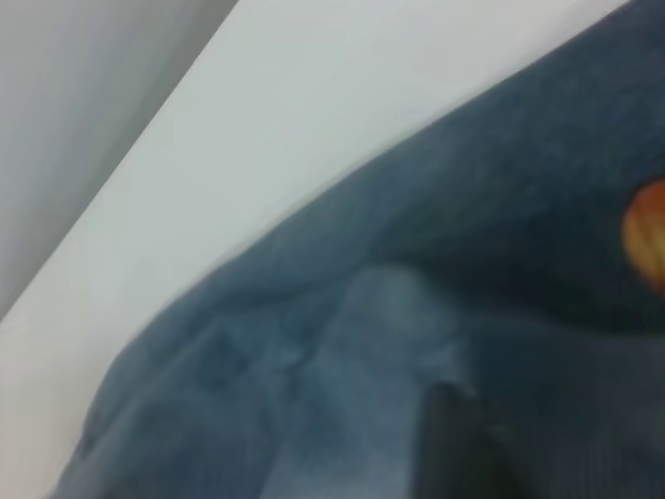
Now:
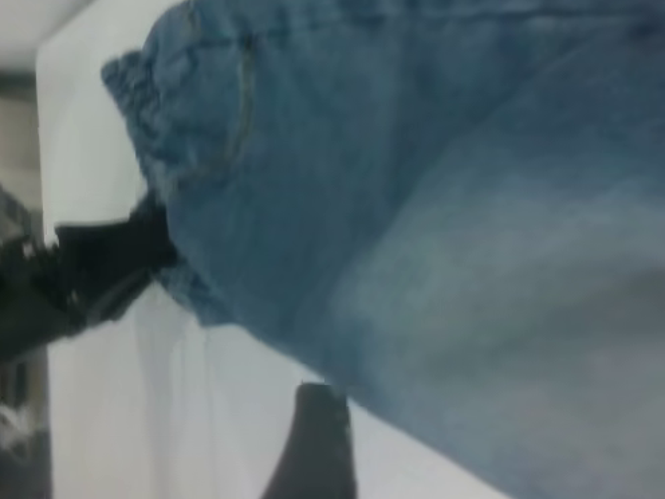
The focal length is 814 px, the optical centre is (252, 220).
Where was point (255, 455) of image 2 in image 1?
out of view
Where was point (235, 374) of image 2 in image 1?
out of view
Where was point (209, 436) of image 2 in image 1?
out of view
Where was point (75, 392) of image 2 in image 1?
out of view
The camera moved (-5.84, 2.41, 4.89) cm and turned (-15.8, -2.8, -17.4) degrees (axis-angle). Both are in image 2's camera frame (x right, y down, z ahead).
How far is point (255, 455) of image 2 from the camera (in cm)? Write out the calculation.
Match in image 1: out of view, so can't triangulate
Depth by eye ≈ 47.5 cm
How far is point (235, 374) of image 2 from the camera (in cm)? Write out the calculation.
Match in image 1: out of view, so can't triangulate
Depth by eye ≈ 49.6 cm
